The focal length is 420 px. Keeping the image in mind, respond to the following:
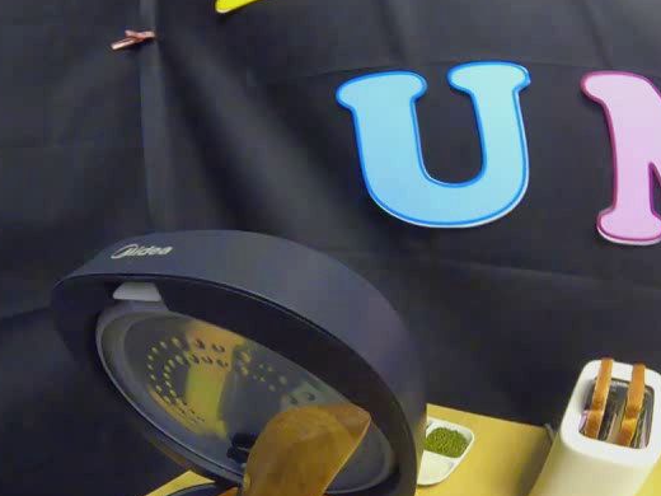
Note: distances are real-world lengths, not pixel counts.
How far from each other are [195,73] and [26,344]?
77.6 cm

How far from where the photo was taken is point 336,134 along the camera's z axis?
2.320 feet

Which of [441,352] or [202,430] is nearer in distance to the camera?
[202,430]

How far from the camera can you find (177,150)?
826 mm

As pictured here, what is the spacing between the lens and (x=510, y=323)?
63.9 cm

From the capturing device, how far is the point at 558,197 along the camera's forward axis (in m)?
0.576

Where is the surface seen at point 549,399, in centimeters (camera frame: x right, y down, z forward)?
(41.1, 28.6, 61.4)

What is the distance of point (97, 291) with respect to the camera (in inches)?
6.42

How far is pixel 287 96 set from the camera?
0.728m

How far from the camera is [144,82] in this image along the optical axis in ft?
2.724

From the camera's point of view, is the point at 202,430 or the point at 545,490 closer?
the point at 202,430

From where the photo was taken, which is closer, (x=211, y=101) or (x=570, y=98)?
(x=570, y=98)

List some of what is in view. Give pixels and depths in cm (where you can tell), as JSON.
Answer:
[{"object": "raised lid", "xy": [242, 345]}, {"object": "white toaster", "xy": [595, 472]}, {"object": "spoon", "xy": [295, 466], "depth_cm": 9.8}]

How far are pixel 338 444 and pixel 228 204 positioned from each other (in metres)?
0.739

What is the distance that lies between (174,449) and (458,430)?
1.491ft

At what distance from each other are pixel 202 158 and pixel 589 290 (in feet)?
2.537

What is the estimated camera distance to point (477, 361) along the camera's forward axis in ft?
2.192

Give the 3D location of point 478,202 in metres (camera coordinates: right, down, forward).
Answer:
(0.240, -0.088, 0.627)
